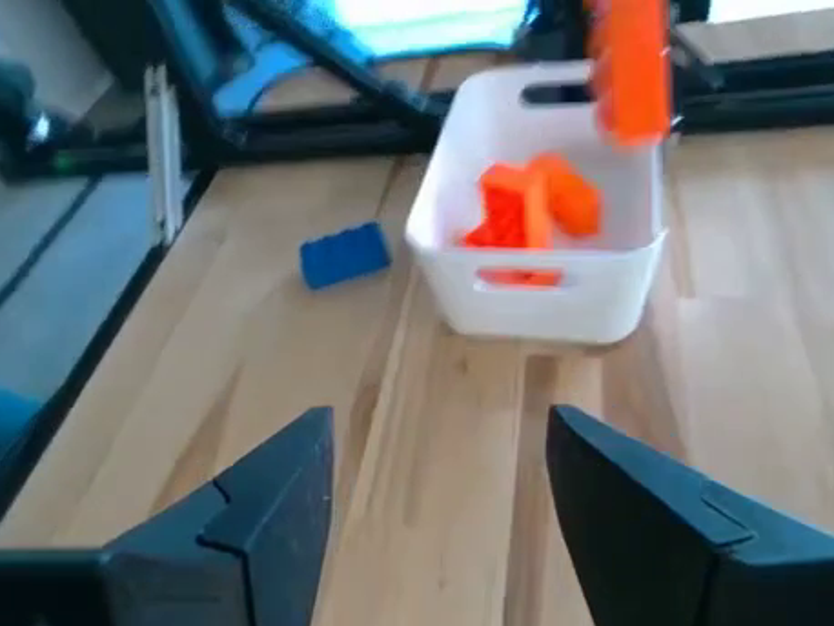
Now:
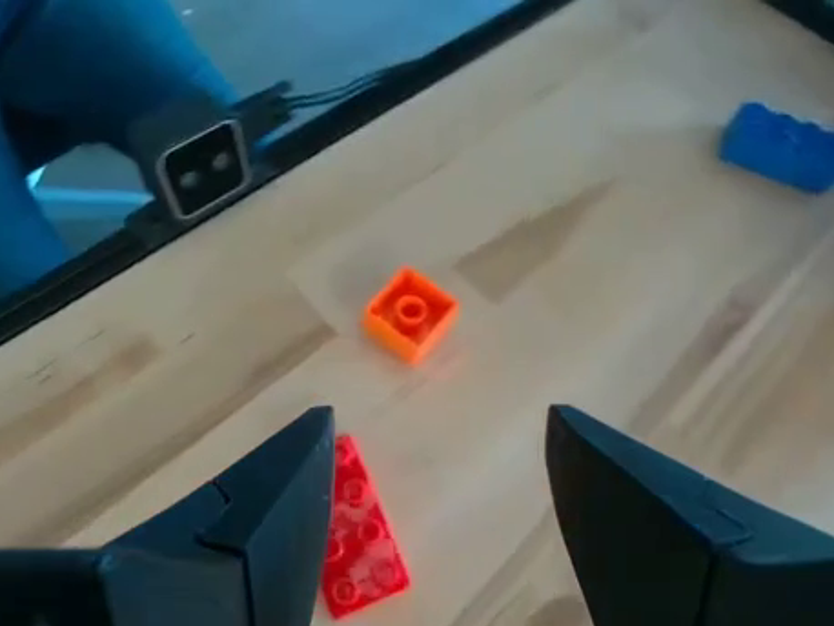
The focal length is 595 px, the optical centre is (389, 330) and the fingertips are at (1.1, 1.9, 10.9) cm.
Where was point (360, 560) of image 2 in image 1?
out of view
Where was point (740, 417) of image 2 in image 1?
[405, 461]
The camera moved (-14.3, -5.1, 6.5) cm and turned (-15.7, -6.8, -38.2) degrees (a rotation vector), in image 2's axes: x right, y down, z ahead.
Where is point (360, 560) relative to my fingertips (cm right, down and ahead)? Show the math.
Same point in image 1: out of view, so can't triangulate
Depth ≈ 22.5 cm
Right of the camera = (x - centre x) * depth / focal length = (360 - 389) * 22.5 / 595 = -1.1 cm
Down from the camera = (y - centre y) * depth / focal length = (560 - 330) * 22.5 / 595 = 8.7 cm
Offset = (right, down, depth) - fingertips = (-1.1, 8.7, 22.5) - (1.1, 1.9, 10.9) = (-2.2, 6.8, 11.6) cm
Between the fingers? no
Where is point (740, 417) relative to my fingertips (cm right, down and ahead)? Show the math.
Same point in image 1: (405, 461)
Lens distortion: small
Without the rotation = (405, 461) rotated by (15.7, 6.8, 38.2) degrees = (439, 312)
Shift in x = 439 - 740 = -301 px
Pixels from centre = 439 - 389 = 50 px
Depth = (focal length * move right - pixels from centre * move ahead) / shift = (595 * (-14.3) - 50 * 6.5) / (-301) = (-8508.5 - 325) / (-301) = -8833.5 / (-301) = 29.3 cm
Right of the camera ≈ 17.4 cm
Down from the camera ≈ 4.4 cm
Offset = (right, down, depth) - fingertips = (17.4, 4.4, 29.3) - (1.1, 1.9, 10.9) = (16.3, 2.5, 18.4) cm
Between the fingers? no
